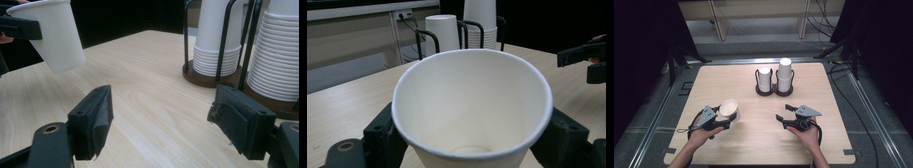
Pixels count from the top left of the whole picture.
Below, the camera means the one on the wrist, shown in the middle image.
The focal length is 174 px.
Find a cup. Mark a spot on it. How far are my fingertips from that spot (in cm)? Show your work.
Where the fingertips would meet: at (466, 107), depth ≈ 11.4 cm
Cup: at (471, 116), depth ≈ 12.1 cm
Ahead = object depth - fingertip depth = 12.1 - 11.4 = 0.7 cm
Right of the fingertips ≈ 0.3 cm
Down from the fingertips ≈ 0.7 cm
Straight-line distance = sqrt(ahead^2 + right^2 + down^2) = sqrt(0.7^2 + 0.3^2 + 0.7^2) = 1.0 cm
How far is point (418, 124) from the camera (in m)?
0.094
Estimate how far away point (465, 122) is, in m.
0.125
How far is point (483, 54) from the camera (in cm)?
9.0
